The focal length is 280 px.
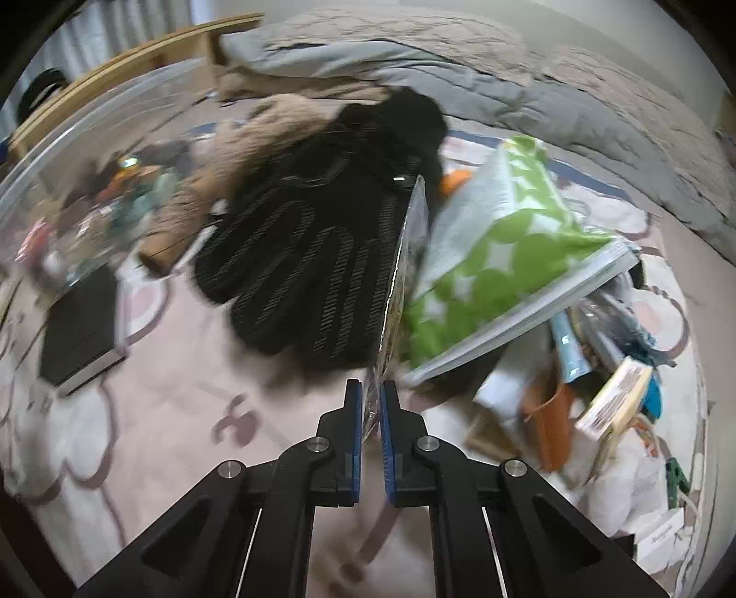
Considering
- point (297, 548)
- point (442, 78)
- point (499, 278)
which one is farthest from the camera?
point (442, 78)

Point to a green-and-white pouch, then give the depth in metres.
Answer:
(497, 239), 0.113 metres

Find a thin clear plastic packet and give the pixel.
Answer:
(399, 272)

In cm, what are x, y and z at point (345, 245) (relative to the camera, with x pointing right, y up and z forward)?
(-1.6, 4.5, 17.6)

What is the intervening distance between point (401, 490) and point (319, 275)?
128 mm

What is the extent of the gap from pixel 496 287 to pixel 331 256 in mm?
99

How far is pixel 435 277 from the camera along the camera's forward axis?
0.512ft

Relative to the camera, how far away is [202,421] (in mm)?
159

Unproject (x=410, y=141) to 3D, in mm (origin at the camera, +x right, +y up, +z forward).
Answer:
(33, 146, 204)

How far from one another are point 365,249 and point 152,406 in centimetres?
20.1

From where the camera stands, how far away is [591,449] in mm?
106

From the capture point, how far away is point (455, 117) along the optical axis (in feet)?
1.53

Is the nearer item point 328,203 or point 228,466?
point 228,466

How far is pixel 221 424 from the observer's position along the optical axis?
15.9cm

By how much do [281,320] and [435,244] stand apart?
109 millimetres

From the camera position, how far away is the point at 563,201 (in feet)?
0.40

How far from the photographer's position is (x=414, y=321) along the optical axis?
171mm

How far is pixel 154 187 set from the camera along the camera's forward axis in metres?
0.28

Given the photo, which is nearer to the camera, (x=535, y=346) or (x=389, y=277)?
(x=535, y=346)

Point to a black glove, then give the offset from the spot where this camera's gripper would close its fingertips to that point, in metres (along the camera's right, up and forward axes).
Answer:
(313, 249), offset (-0.035, 0.077, 0.035)
